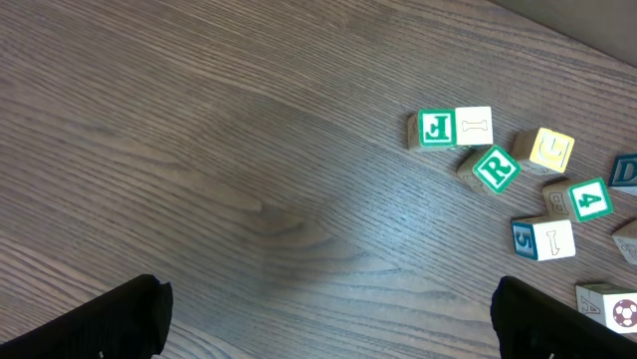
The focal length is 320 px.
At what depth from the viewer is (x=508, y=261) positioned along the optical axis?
0.28 meters

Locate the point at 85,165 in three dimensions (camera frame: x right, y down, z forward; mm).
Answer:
(-206, -14, 283)

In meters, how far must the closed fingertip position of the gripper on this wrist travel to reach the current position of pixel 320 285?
0.19

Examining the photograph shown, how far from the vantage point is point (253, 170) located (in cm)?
28.5

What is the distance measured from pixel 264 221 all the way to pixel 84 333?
0.698 ft

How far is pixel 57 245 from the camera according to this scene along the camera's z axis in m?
0.28

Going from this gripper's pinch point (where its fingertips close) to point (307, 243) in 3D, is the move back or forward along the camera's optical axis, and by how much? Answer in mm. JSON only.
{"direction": "forward", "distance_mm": 187}

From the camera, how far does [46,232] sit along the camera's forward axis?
0.917 ft

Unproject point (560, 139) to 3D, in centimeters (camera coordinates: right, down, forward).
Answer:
(19.5, -3.4, 25.8)

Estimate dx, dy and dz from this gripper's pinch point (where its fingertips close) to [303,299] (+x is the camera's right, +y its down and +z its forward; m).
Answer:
(-0.013, 0.069, 0.184)

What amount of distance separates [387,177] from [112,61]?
0.27 meters

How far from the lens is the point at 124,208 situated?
281 mm

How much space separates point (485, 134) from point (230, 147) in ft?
0.70

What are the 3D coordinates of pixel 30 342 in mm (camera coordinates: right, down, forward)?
(-56, 31, 62)

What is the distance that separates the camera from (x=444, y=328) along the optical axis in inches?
11.02

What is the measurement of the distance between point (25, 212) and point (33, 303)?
79 millimetres

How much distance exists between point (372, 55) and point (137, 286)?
0.27 meters

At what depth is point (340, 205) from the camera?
11.18 inches

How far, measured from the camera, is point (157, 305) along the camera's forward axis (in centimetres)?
9.6

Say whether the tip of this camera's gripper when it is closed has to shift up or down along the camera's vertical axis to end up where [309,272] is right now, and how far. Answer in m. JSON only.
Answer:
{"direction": "down", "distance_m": 0.046}

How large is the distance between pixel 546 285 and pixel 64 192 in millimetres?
433

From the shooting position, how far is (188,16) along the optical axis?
0.29 meters
